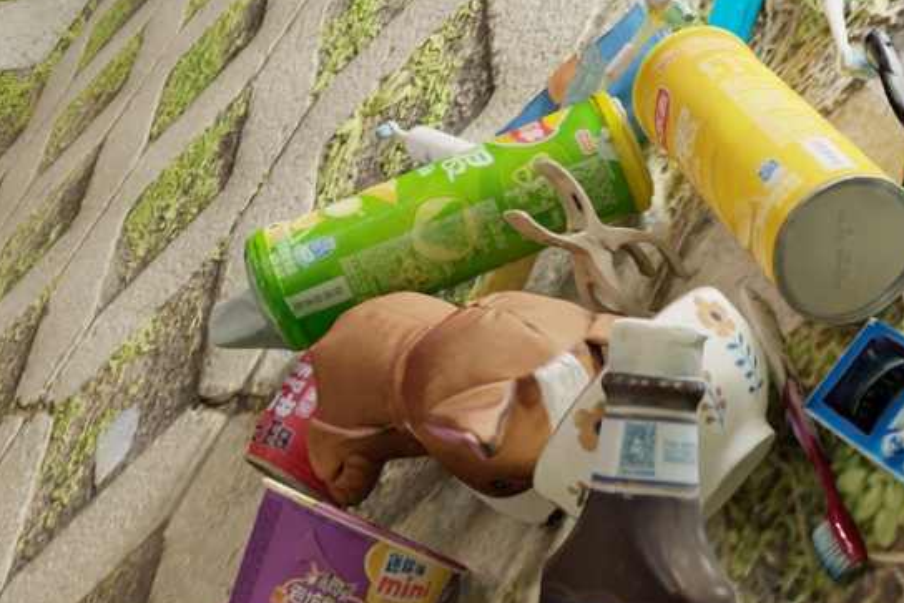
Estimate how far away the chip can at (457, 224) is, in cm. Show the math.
Opposite edges: (208, 322), (641, 149)
Physical size across the view ≈ 25.5 cm
Size in pixels = √((641 − 208)² + (322 − 149)²) = 466 px
Focal length ≈ 1520 px
Distance from the camera = focal length × physical size ÷ size in pixels = 1520 × 25.5 ÷ 466 = 83.2 cm
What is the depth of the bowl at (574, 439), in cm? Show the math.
Opposite edges: (749, 322), (562, 510)
Physical size across the view ≈ 11.1 cm
Size in pixels = √((749 − 562)² + (510 − 322)²) = 265 px
Distance from the camera = focal length × physical size ÷ size in pixels = 1520 × 11.1 ÷ 265 = 63.7 cm
